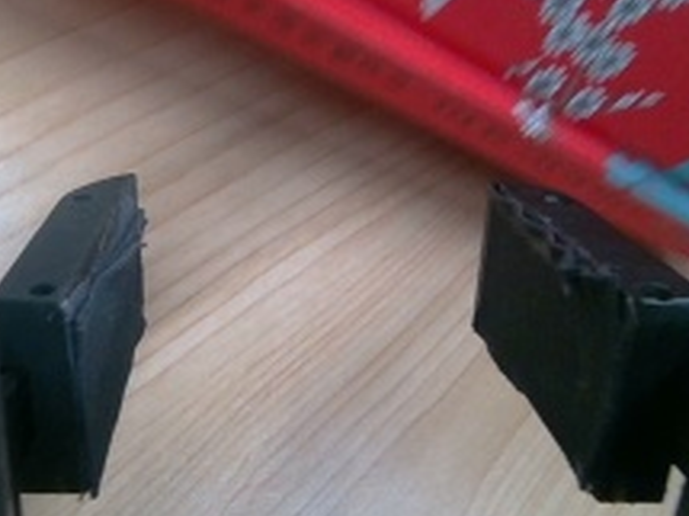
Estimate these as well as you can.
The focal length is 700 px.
Point (366, 498) is at a depth of 0.14 m.
Out of point (495, 475) and point (120, 91), closest to the camera is point (120, 91).
The actual distance between point (341, 4) and point (677, 100) is close to 0.07 m.
The z-distance from the camera to point (556, 75) is 0.14 m.
Point (280, 145) appears at a camera distance of 0.16 m.
The distance from the camera to point (677, 100) comes out to 0.15 m.
The estimated depth of point (341, 4) from the camera is 0.12 m.
